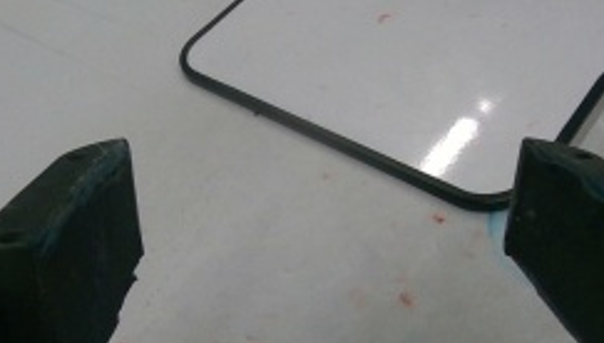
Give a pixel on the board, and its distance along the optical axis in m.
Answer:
(366, 48), 0.220 m

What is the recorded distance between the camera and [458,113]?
7.40 inches

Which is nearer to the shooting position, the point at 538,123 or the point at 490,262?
the point at 490,262

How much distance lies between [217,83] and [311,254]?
0.09 metres

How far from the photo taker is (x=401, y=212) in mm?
171

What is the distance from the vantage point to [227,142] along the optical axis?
0.21 meters

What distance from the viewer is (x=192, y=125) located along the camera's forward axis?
8.53 inches

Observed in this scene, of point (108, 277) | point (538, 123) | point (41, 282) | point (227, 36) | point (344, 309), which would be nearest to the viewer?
point (41, 282)

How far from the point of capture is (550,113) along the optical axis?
7.10 inches

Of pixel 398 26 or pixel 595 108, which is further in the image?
pixel 398 26

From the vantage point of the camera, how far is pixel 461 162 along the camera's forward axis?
0.573ft

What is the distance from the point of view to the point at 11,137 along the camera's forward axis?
0.23 meters

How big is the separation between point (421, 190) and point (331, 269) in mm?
39

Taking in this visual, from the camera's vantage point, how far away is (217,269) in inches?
6.74

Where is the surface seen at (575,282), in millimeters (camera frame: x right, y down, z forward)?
(46, 18, 89)

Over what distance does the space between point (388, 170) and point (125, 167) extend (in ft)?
0.32

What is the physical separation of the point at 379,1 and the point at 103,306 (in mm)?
188

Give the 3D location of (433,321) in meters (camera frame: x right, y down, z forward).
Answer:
(0.036, 0.042, 0.146)
